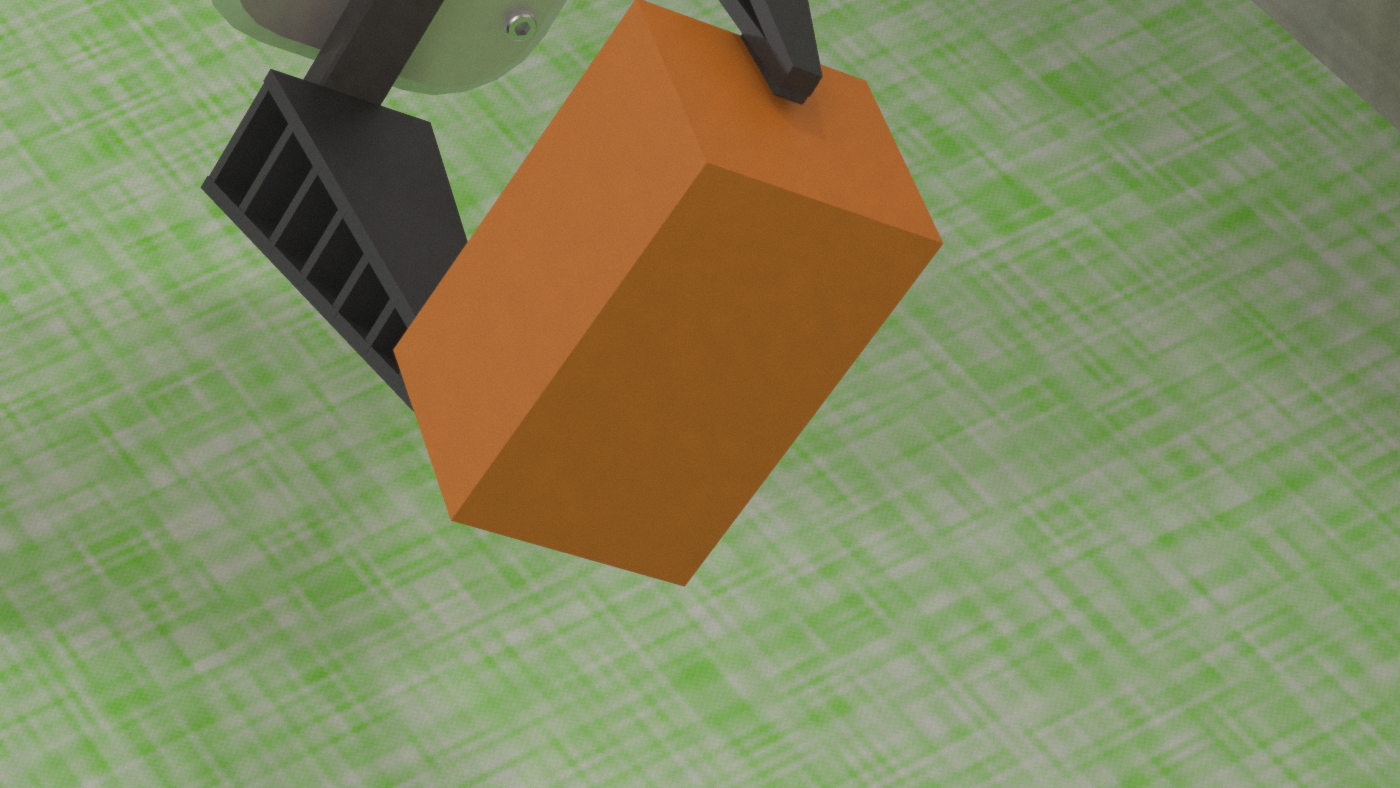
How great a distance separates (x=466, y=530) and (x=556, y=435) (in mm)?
265

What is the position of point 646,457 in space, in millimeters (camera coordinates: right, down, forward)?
(-7, 8, 628)

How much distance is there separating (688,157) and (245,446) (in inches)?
12.43

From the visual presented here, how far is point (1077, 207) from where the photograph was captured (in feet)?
3.09

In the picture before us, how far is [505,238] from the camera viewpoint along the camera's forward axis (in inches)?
24.94

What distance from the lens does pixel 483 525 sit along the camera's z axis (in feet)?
2.06

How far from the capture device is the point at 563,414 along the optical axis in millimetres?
619

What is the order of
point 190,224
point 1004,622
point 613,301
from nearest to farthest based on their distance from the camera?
1. point 613,301
2. point 1004,622
3. point 190,224

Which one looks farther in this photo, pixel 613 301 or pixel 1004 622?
pixel 1004 622

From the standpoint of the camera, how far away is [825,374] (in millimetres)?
627

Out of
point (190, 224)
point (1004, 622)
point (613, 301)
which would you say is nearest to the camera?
point (613, 301)

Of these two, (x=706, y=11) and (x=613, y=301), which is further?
(x=706, y=11)

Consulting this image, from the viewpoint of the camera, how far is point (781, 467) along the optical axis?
0.89 metres

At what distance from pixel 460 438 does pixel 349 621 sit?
0.800ft

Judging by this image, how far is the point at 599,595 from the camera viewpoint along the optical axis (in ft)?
2.86

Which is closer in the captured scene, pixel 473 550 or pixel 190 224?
pixel 473 550

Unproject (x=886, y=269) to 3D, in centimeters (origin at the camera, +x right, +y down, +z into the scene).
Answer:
(2.4, -1.6, 61.7)

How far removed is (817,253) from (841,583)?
0.27 meters

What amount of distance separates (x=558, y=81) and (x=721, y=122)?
1.214 ft

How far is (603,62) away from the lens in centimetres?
62.4

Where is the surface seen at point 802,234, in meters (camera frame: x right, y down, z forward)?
(0.013, -0.020, 0.609)

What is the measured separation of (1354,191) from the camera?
3.094ft

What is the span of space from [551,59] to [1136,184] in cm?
12.5
